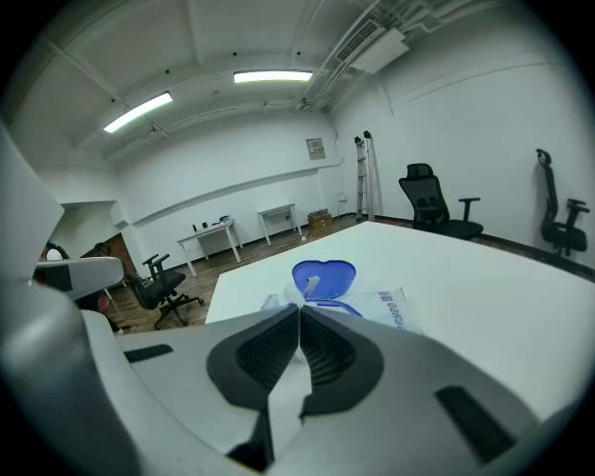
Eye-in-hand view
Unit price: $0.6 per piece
Input: Please determine whether the point @ (400, 307) is closer to the camera than pixel (217, 288). Answer yes or no.
Output: Yes.
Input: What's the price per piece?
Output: $0.6
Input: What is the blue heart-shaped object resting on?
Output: A white table
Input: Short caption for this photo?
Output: Gripper over a white table in an office
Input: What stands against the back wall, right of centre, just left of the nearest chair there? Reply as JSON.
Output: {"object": "ladder"}
